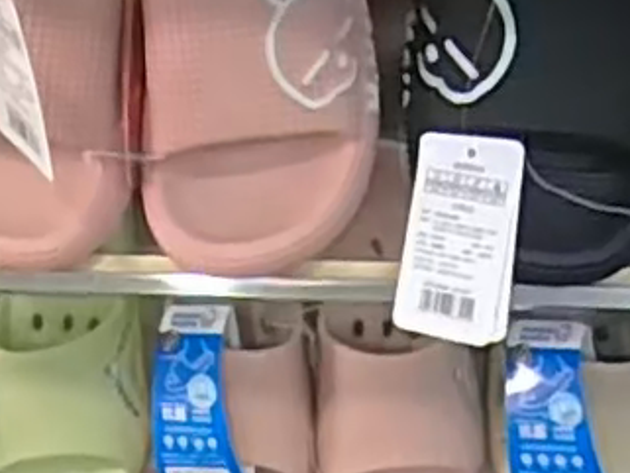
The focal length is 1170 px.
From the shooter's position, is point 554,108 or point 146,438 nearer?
point 554,108

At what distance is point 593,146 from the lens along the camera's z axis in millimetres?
544

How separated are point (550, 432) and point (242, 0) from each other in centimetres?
33.4

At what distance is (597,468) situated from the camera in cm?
68.5

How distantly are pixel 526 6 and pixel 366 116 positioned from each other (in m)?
0.095

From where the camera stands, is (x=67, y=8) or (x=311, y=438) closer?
(x=67, y=8)

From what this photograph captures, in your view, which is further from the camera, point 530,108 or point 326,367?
point 326,367

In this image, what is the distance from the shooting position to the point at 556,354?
0.693m

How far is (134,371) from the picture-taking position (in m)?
0.744

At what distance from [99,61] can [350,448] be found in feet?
0.999

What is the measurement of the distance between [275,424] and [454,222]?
0.792 feet

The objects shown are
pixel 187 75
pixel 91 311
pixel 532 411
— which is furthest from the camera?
pixel 91 311

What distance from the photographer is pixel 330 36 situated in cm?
52.7

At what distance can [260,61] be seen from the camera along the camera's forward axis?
0.514 metres

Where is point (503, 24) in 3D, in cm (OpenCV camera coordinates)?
(8.1, -9.1, 50.2)

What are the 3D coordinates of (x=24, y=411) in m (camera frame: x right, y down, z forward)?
(-0.181, 0.109, 0.726)

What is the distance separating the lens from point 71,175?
543 millimetres

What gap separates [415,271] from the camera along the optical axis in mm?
537

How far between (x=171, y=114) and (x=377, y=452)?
286mm

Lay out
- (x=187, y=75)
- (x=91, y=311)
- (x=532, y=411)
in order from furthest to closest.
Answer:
(x=91, y=311)
(x=532, y=411)
(x=187, y=75)

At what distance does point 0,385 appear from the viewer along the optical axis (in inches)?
28.28

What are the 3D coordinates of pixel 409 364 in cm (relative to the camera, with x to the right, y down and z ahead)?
(5.6, 7.6, 71.3)

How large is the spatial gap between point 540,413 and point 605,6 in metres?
0.263
